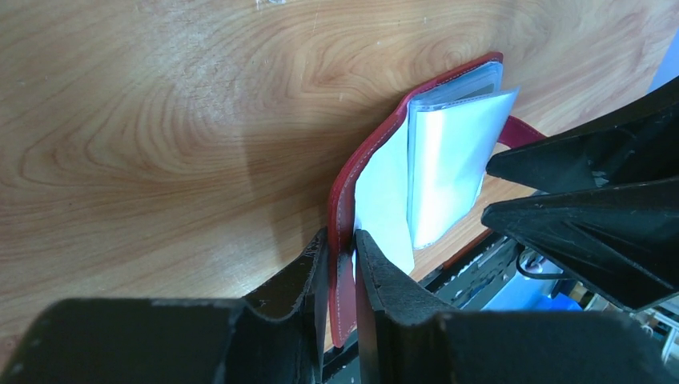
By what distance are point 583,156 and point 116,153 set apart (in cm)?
20.8

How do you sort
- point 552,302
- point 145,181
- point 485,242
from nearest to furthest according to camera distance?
point 145,181 < point 485,242 < point 552,302

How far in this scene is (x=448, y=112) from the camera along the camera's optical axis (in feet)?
0.54

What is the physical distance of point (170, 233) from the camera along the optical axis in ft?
0.38

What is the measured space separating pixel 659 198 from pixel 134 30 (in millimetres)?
186

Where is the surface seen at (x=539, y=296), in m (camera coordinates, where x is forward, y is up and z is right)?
(0.704, -0.207, 0.397)

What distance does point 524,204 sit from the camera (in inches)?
6.41

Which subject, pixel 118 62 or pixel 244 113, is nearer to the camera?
pixel 118 62

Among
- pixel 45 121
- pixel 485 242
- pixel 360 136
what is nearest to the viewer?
pixel 45 121

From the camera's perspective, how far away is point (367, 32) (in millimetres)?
132

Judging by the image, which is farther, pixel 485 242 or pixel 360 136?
pixel 485 242

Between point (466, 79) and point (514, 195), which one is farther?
point (514, 195)

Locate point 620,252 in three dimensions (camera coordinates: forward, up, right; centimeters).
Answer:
(15.1, -2.5, 12.2)

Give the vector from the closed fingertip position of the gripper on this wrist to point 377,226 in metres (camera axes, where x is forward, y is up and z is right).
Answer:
(0.012, 0.003, 0.016)

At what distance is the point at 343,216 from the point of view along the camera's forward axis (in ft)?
0.42

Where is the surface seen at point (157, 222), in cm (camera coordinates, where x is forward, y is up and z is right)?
(11.0, -0.9, -6.0)

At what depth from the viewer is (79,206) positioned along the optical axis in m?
0.09

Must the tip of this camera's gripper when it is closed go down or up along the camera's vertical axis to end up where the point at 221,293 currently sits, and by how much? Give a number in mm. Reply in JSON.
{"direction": "down", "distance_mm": 23}

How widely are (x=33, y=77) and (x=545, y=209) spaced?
7.13 inches

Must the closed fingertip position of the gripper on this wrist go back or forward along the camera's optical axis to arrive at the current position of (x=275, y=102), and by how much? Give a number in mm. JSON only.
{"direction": "back", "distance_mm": 30}

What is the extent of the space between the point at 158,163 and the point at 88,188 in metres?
0.02

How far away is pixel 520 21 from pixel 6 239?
9.80 inches

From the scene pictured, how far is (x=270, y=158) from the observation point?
0.13 metres

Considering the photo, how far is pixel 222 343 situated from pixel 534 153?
0.20 meters

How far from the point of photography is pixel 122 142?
0.09 meters

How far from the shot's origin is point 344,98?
0.14 m

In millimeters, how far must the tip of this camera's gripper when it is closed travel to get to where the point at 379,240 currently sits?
25
